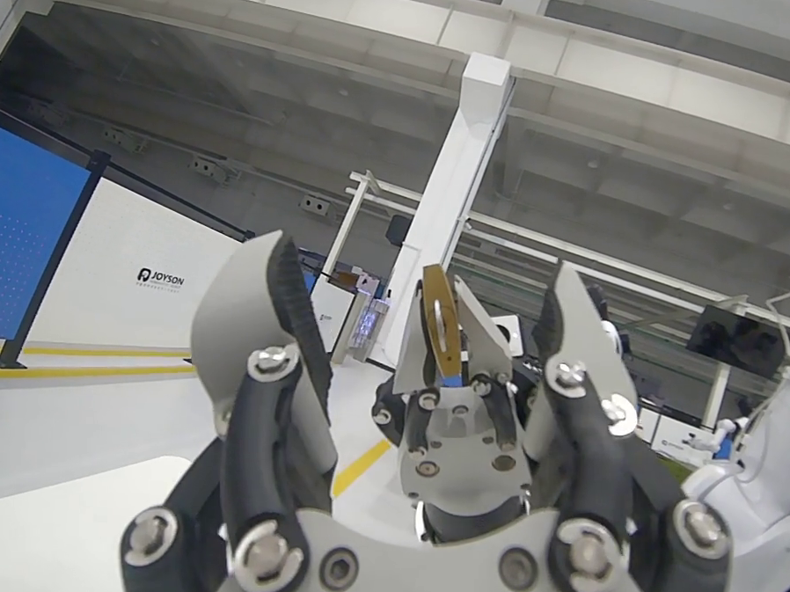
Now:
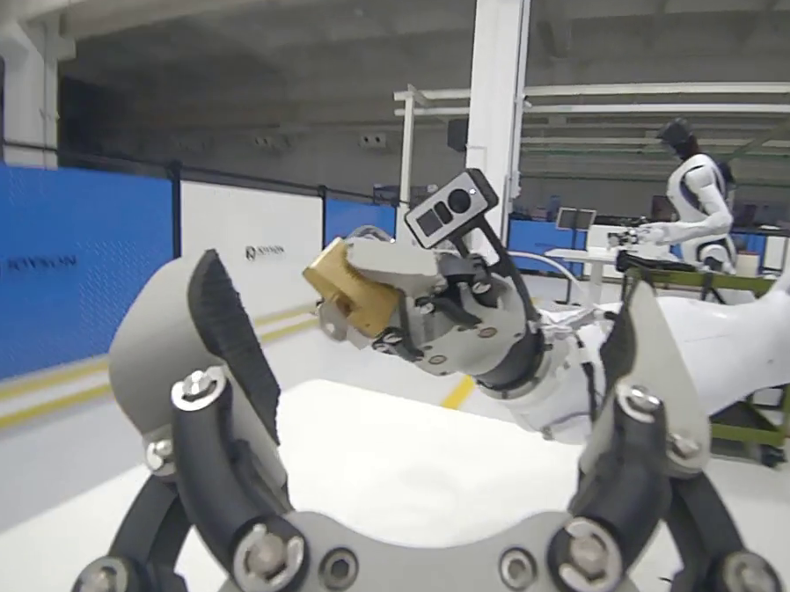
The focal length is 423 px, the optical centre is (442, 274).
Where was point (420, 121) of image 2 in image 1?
[367, 206]
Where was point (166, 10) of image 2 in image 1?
[160, 14]
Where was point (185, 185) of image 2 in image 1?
[103, 181]
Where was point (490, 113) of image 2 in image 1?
[433, 221]
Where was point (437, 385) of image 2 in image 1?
hidden
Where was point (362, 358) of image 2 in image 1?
hidden
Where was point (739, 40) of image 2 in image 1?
[650, 234]
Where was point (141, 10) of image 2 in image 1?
[134, 4]
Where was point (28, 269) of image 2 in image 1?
out of view
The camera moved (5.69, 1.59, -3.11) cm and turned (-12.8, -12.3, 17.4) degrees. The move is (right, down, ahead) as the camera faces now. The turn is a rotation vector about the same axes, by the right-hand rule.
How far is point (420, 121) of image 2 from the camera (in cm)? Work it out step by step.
Same point in image 1: (367, 206)
Lens distortion: small
With the camera's turn undone = (367, 206) rotated by (12.8, 12.3, -17.4) degrees = (424, 121)
Shift in x = 424 − 420 = 4 px, too small to triangulate
Depth ≈ 898.6 cm
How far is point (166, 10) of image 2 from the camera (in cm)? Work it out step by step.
Same point in image 1: (160, 14)
Lens distortion: too large to triangulate
Depth ≈ 850.2 cm
